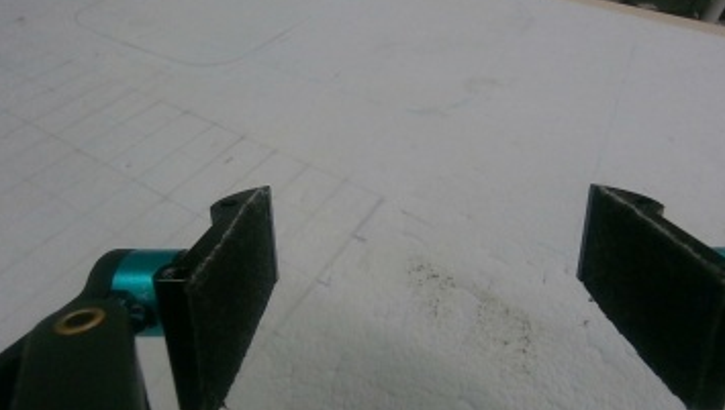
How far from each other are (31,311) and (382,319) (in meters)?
0.117

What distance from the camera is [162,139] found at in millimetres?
216

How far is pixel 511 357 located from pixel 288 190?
0.109 m

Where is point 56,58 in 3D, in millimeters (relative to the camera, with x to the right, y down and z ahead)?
(-183, -88, 270)

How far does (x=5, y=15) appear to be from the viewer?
1.019 feet

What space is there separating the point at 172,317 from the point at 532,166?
0.176 m

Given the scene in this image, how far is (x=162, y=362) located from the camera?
0.138 meters

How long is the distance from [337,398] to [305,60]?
200 mm

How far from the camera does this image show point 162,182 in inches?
7.69

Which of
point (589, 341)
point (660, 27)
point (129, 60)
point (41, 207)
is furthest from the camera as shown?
point (660, 27)

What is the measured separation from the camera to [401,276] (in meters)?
0.162

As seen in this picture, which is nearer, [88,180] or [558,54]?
[88,180]

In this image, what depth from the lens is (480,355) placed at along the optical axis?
14.0 cm

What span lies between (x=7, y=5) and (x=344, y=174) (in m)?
0.301

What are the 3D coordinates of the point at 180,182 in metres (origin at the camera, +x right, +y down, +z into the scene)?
(-0.079, -0.010, 0.195)

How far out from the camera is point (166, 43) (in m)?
0.282

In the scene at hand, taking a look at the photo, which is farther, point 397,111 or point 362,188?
point 397,111

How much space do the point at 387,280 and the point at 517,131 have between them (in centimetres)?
11.2

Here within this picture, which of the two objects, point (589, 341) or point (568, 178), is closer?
point (589, 341)

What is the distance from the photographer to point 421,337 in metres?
0.145

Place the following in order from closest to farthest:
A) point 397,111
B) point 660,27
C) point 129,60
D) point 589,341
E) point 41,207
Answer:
point 589,341, point 41,207, point 397,111, point 129,60, point 660,27

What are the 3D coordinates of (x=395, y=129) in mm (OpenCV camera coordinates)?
(16, -38, 221)

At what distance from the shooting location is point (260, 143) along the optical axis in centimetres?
21.3
